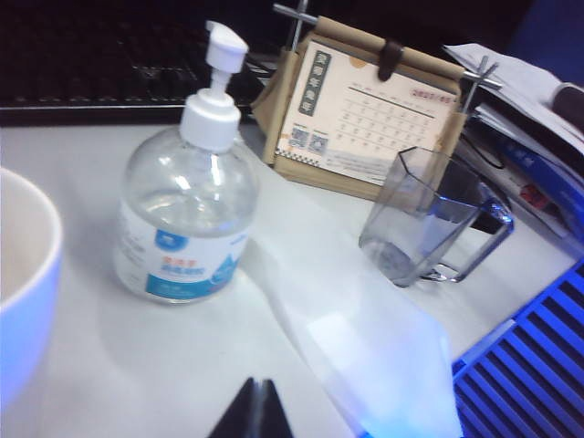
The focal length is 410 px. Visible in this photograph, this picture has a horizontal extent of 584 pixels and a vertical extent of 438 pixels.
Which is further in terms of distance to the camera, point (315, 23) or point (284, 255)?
point (315, 23)

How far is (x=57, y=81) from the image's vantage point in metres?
0.367

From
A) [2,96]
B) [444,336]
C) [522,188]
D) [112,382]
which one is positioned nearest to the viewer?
[112,382]

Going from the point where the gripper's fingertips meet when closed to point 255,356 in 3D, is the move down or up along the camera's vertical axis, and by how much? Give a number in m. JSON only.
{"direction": "down", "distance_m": 0.050}

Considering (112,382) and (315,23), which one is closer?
(112,382)

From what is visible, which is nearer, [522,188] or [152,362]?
[152,362]

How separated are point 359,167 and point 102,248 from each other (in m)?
0.261

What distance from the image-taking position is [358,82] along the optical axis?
41.5 cm

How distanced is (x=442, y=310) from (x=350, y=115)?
0.683 ft

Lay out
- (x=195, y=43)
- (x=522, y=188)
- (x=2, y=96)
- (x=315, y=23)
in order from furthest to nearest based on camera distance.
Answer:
(x=522, y=188)
(x=195, y=43)
(x=315, y=23)
(x=2, y=96)

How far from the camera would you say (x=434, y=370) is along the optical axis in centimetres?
28.6

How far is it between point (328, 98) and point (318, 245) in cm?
15.1

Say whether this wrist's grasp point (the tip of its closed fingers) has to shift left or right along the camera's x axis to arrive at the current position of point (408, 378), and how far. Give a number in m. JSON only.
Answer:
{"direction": "right", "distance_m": 0.085}

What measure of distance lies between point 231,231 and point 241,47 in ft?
0.337

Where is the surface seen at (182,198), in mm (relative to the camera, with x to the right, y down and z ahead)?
(-66, -12, 233)

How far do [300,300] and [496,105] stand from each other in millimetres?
445

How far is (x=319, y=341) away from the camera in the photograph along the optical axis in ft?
0.961

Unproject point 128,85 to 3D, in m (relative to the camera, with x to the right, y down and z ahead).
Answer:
(-0.167, -0.132, 0.406)

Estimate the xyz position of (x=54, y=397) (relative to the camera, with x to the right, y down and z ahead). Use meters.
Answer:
(-0.125, 0.090, 0.212)

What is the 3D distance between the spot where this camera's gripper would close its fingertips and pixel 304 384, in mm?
183

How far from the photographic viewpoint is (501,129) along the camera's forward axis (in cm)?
56.3

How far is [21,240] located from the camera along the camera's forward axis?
156 mm

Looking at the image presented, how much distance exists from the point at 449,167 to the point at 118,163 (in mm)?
292

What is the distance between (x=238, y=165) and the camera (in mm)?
252

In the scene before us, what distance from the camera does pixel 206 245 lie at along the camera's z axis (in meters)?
0.246

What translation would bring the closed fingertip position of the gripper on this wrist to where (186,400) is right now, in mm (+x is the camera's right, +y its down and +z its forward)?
(-54, 63, 138)

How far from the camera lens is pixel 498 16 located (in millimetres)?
738
